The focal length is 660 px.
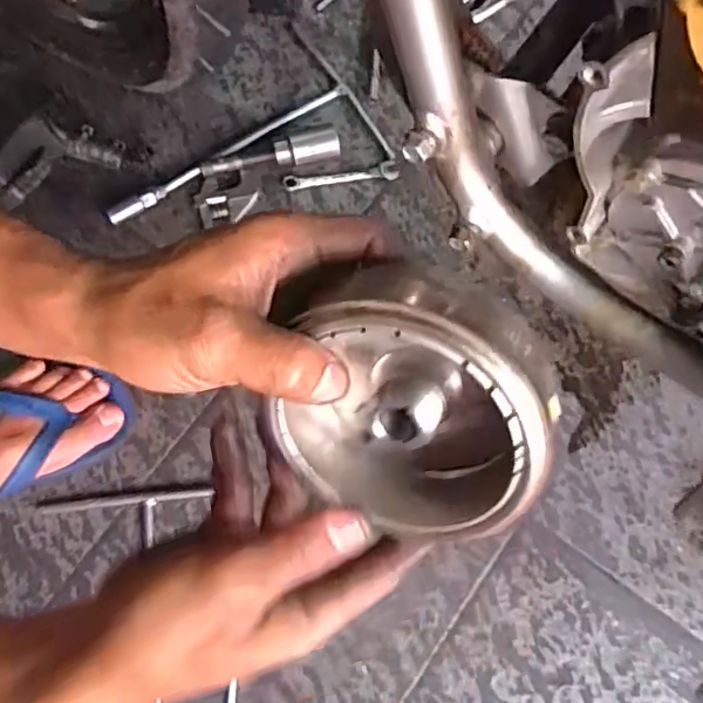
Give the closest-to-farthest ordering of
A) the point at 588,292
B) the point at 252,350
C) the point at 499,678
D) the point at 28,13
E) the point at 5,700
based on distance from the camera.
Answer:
1. the point at 252,350
2. the point at 5,700
3. the point at 588,292
4. the point at 499,678
5. the point at 28,13

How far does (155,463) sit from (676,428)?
1.600ft

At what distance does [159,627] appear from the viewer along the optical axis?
9.60 inches

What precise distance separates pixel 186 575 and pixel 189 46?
0.410 m

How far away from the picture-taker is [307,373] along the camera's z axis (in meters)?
0.237

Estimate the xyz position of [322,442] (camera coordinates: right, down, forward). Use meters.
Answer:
(-0.014, 0.044, 0.318)

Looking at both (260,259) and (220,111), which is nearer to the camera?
(260,259)

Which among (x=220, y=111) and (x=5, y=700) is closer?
(x=5, y=700)

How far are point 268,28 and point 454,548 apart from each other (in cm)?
57.6

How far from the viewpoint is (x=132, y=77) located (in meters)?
0.617

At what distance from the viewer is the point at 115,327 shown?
0.817 ft

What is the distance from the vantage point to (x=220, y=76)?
0.705 meters

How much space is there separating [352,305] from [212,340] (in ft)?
0.168

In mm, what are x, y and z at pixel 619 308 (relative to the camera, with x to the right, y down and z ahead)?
(135, -22, 335)

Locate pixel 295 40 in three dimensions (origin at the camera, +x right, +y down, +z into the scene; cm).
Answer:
(-6.1, -34.3, 73.0)

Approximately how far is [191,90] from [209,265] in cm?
51.3

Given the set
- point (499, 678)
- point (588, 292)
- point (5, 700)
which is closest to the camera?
point (5, 700)

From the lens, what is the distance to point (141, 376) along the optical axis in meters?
0.246

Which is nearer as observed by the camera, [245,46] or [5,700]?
[5,700]

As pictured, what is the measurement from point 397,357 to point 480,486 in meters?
0.071

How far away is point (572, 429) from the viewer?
0.626 metres

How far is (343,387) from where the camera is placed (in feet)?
0.833

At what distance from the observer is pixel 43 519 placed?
59.2cm
